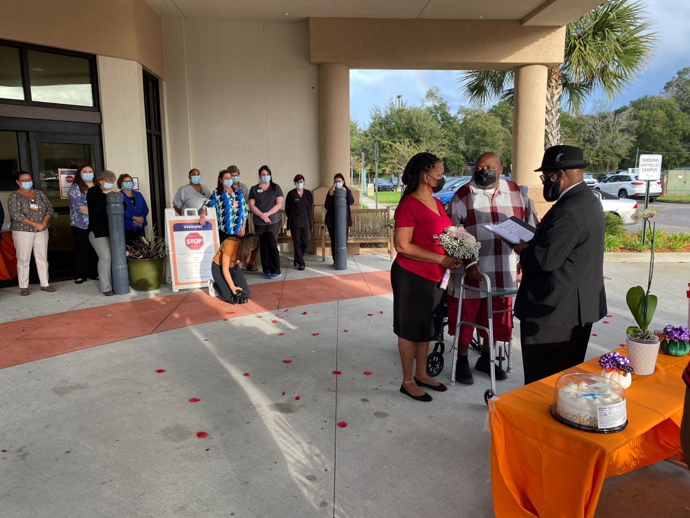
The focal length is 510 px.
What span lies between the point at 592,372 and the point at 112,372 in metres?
4.25

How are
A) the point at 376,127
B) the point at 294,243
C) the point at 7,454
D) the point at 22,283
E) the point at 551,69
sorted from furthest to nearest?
the point at 376,127
the point at 551,69
the point at 294,243
the point at 22,283
the point at 7,454

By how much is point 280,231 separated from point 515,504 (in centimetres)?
879

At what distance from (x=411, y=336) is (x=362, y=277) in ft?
17.0

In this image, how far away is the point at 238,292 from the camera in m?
7.53

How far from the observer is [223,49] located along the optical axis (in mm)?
11477

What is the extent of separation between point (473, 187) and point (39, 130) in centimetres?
758

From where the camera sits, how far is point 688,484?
309cm

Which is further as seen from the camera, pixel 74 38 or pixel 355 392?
pixel 74 38

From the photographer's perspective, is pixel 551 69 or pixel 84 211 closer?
pixel 84 211

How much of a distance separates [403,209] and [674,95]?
80.1 meters

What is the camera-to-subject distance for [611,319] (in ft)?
21.5

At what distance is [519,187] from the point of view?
4801 mm

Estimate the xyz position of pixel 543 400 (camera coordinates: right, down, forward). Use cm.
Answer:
(104, 74, 267)

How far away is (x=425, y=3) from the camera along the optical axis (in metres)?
10.3

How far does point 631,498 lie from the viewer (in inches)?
116

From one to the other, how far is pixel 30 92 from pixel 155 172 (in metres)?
3.13

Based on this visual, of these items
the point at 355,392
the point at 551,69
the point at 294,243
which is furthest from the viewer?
the point at 551,69

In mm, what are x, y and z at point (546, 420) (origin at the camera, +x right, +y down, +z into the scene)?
(970, 776, 2457)

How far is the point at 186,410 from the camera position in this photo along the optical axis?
416 cm

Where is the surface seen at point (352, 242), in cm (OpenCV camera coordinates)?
(15, -34, 1088)

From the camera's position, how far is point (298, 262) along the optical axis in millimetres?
10219

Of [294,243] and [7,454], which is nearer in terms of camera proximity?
[7,454]
